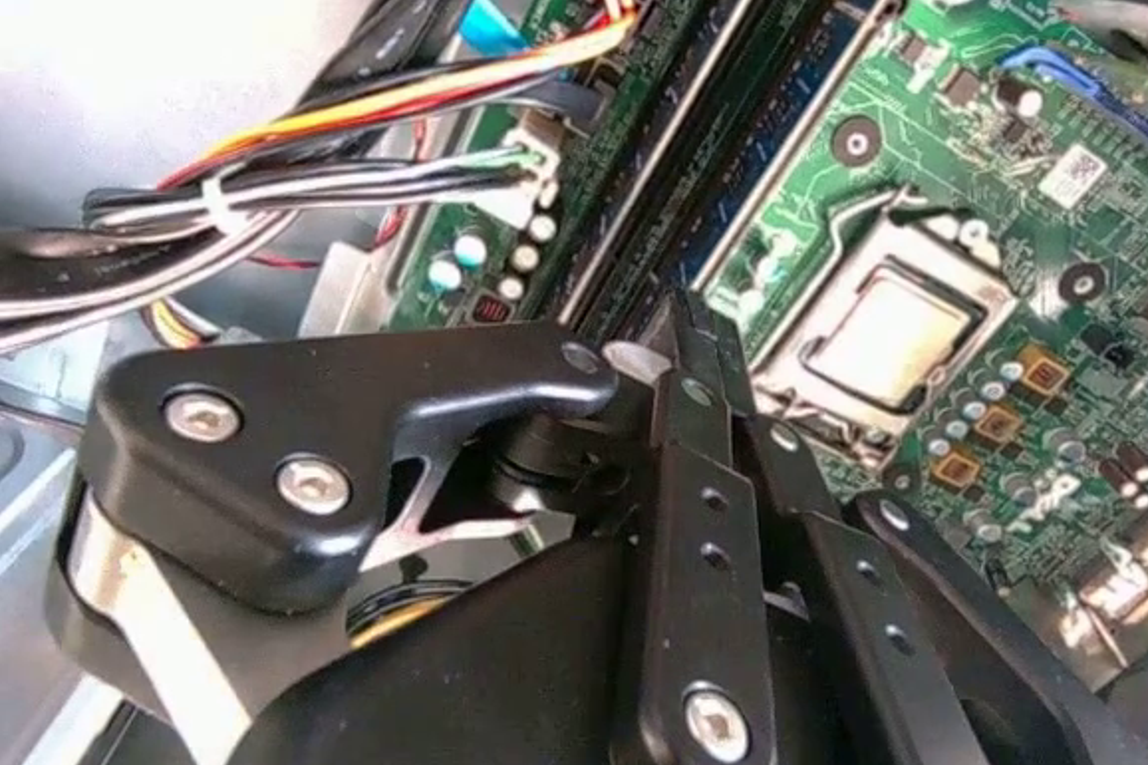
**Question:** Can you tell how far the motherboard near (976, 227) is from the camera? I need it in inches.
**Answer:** 7.6 in.

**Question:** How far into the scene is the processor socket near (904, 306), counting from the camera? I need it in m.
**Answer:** 0.203 m.

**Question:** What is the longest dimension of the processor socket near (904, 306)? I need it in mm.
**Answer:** 70 mm.

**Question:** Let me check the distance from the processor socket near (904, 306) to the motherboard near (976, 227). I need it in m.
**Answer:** 0.026 m.

